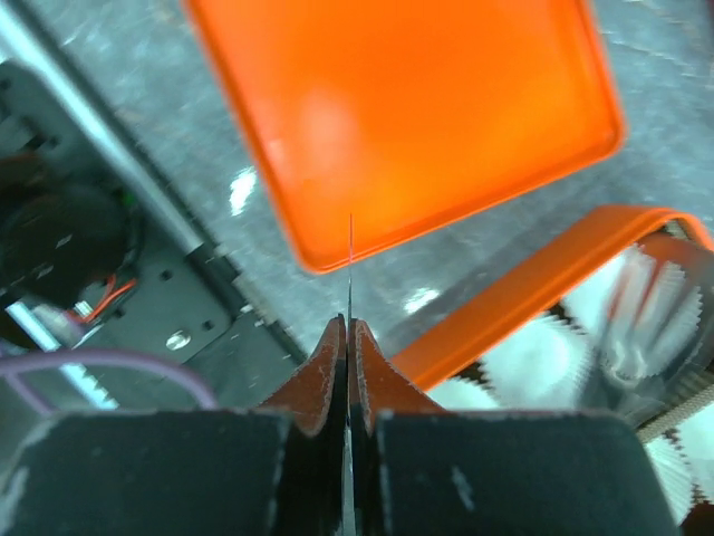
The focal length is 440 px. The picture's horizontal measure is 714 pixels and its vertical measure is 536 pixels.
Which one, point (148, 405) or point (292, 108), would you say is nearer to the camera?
point (292, 108)

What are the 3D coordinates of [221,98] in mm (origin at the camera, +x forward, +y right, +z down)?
(257, -79, -101)

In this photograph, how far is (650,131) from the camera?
0.256 m

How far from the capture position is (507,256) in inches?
10.69

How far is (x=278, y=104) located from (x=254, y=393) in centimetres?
18.4

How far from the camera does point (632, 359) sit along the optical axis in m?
0.254

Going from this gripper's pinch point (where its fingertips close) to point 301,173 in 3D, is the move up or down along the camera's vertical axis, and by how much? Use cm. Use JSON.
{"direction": "up", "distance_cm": 7.8}

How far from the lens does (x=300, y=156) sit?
26.1cm

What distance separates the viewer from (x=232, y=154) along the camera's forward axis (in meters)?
0.263

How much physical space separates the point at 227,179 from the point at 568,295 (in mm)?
211

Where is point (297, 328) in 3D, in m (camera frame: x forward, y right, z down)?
(0.282, -0.037, 0.039)

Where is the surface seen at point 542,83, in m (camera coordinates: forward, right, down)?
(0.251, 0.109, -0.108)

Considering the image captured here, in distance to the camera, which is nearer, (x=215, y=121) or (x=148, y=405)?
(x=215, y=121)

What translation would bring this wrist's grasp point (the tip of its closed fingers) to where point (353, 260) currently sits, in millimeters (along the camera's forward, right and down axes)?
(108, 1, -26)

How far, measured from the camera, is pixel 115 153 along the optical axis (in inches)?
10.33

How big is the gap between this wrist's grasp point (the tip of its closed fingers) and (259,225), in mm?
143

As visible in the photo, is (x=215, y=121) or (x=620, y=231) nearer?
(x=620, y=231)

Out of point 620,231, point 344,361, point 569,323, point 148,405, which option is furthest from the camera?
point 148,405

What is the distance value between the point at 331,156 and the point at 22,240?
0.524 ft

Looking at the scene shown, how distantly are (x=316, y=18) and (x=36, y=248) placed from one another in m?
0.187

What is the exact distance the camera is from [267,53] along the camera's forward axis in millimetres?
251

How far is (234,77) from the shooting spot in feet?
0.832

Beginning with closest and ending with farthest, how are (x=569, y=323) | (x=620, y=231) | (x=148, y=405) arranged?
(x=620, y=231), (x=569, y=323), (x=148, y=405)

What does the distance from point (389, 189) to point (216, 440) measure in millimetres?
241

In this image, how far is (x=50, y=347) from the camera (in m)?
0.287

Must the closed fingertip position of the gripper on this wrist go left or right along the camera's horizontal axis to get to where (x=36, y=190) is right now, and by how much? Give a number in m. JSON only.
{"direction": "left", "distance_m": 0.120}

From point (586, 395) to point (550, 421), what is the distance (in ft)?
0.870
